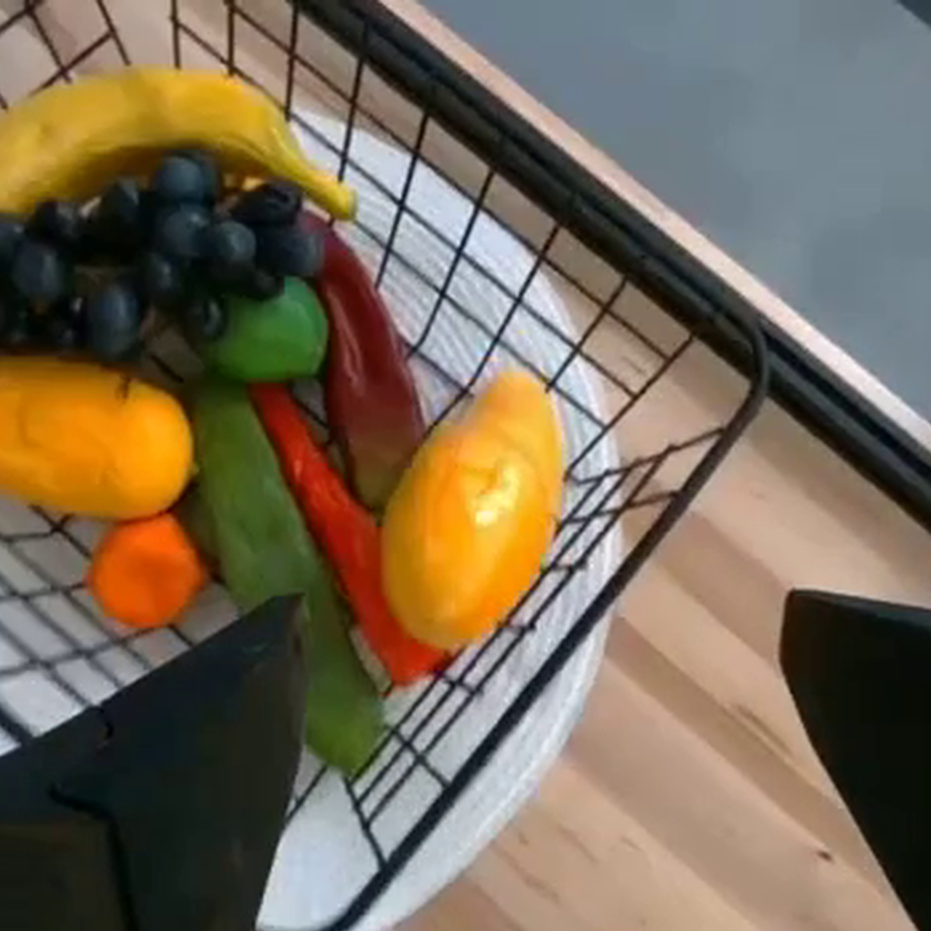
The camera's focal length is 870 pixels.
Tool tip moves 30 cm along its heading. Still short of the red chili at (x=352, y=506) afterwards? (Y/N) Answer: N
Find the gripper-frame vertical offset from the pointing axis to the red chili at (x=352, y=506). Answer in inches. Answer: The TCP, moving up or down in the tool frame to center on the red chili at (x=352, y=506), needs to go 2.8 in down.
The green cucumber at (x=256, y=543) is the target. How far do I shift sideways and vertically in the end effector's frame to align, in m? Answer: Move the gripper 0.091 m left and 0.077 m down.
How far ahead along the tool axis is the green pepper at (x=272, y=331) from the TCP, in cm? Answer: Still 21.9 cm.
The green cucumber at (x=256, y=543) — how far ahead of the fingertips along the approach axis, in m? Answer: Approx. 0.190 m.
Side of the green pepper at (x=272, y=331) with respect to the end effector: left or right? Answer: Easy: left.
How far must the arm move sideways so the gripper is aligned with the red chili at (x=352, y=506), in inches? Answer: 2.3 in left or so.
